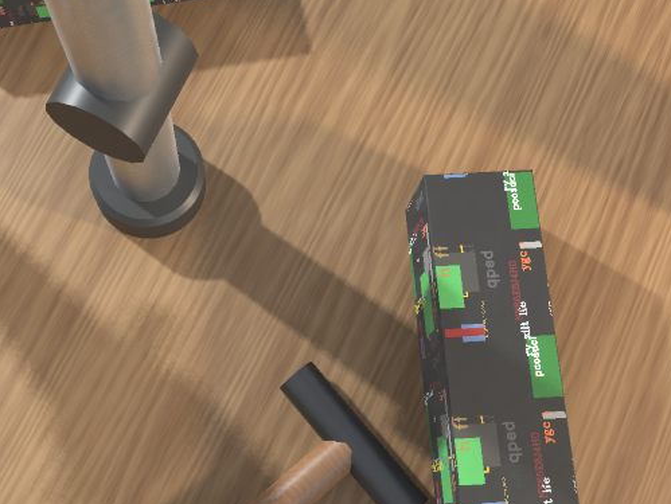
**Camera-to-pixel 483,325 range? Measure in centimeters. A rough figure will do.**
I'd say 59cm.

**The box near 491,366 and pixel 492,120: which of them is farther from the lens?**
pixel 492,120

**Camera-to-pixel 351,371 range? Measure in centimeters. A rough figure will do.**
Around 64cm.

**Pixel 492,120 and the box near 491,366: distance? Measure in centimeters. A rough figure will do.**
Roughly 20cm.

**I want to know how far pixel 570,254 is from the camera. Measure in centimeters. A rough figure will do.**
68cm from the camera.

